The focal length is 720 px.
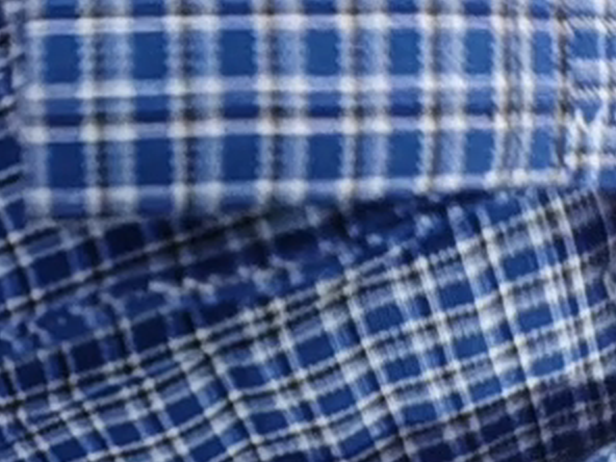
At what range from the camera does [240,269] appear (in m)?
0.075

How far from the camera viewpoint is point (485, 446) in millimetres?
90

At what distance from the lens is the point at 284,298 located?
0.263ft

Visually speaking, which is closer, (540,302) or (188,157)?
(188,157)

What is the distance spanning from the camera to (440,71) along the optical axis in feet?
0.212

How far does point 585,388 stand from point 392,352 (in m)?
0.027

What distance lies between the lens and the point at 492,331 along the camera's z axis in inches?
3.34

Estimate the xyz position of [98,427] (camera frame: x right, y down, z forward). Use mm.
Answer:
(-26, 25, 86)

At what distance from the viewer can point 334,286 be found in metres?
0.081

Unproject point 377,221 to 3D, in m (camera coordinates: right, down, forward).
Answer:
(0.007, -0.001, 0.073)

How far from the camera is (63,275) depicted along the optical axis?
0.076 metres

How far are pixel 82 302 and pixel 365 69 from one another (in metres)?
0.040

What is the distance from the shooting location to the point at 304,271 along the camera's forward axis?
0.249 feet

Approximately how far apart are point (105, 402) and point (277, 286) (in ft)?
0.090

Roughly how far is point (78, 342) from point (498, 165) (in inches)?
2.03

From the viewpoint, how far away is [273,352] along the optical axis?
0.084 m

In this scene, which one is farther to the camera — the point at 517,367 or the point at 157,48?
the point at 517,367

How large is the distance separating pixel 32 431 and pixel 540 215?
0.069 meters

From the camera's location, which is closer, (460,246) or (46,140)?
(46,140)

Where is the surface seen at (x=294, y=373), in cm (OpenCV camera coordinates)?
(-0.1, 1.7, 8.5)
